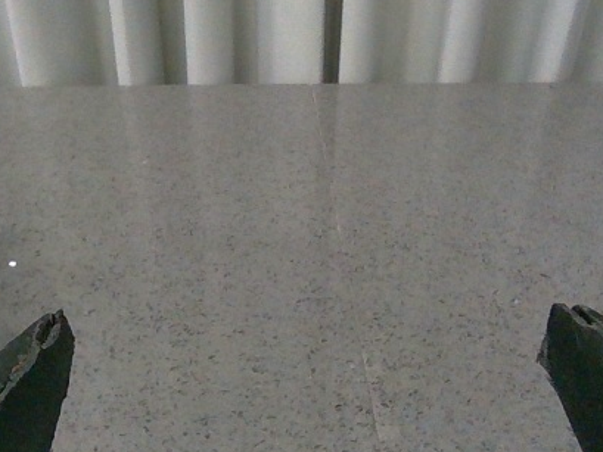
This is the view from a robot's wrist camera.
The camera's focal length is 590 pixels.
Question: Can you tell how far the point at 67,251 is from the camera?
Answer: Estimated at 38.2 cm.

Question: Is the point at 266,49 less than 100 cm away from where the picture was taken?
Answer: Yes.

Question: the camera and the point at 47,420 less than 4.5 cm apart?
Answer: No.

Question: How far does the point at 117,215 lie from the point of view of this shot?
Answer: Its depth is about 42.1 cm.

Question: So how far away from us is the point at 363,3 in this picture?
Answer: Somewhere near 63.8 cm.

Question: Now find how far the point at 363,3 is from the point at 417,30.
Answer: Just about 8.1 cm.

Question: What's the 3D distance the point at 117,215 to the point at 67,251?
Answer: Best guess: 5.1 cm.

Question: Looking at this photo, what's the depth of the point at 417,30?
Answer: I'd estimate 68.1 cm.

